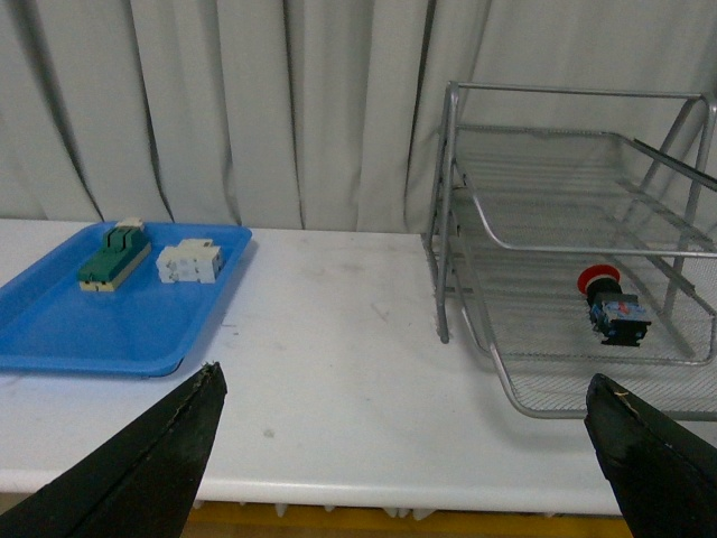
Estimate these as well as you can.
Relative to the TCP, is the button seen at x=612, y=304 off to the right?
yes

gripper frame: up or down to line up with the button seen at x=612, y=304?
down

